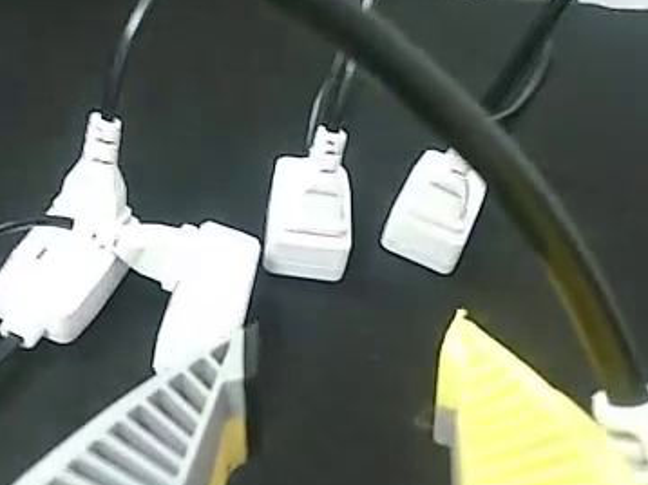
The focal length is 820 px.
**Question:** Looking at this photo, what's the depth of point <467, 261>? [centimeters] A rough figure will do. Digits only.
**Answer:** 33

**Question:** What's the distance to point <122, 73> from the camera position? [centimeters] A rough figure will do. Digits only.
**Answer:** 26

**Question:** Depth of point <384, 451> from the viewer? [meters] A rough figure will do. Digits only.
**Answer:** 0.26

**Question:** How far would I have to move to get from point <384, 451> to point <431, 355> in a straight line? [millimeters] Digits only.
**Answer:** 44

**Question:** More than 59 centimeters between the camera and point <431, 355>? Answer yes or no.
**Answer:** No

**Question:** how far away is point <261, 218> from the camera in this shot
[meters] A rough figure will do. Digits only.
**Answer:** 0.32

